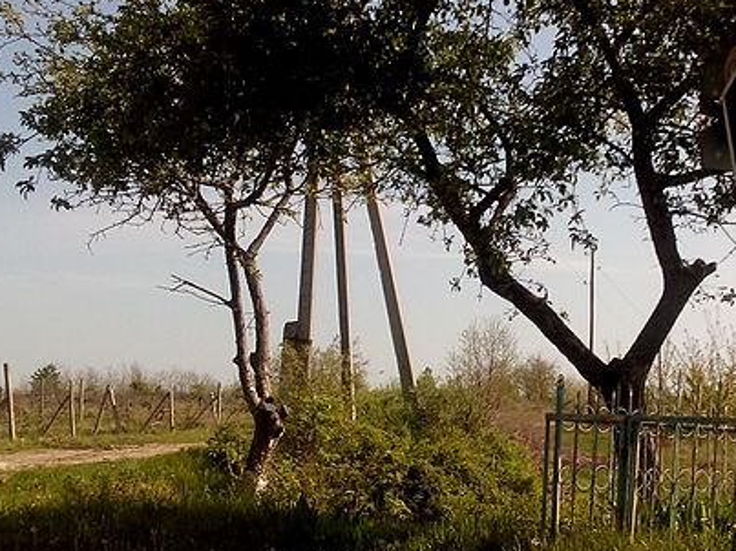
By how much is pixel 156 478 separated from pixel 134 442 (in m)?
13.5

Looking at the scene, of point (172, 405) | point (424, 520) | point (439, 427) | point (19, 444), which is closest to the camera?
point (424, 520)

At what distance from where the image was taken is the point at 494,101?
34.1 ft

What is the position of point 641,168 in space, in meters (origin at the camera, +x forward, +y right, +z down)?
(10.14, 2.61, -1.02)

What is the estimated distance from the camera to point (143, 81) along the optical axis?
1113 centimetres

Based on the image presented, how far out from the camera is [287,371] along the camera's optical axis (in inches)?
652

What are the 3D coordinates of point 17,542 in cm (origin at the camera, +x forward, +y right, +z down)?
(1209, -371, 285)

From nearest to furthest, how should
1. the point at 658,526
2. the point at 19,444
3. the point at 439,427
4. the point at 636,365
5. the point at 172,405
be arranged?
1. the point at 658,526
2. the point at 636,365
3. the point at 439,427
4. the point at 19,444
5. the point at 172,405

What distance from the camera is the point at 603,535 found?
325 inches

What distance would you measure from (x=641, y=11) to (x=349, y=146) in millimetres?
3343

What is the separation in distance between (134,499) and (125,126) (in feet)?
15.5

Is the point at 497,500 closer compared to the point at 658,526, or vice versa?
the point at 658,526

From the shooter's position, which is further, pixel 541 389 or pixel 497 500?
pixel 541 389

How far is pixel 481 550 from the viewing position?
30.3 feet

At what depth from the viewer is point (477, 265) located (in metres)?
10.2

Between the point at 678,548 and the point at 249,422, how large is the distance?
37.9ft

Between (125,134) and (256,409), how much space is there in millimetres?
4219

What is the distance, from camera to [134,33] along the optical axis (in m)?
11.1

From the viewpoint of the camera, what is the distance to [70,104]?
12.8m

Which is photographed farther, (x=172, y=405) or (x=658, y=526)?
(x=172, y=405)

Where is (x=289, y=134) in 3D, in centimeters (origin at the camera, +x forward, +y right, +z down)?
(1139, -81, -147)

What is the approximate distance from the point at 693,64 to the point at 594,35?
3.08 ft

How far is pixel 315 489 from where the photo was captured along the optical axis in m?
13.1
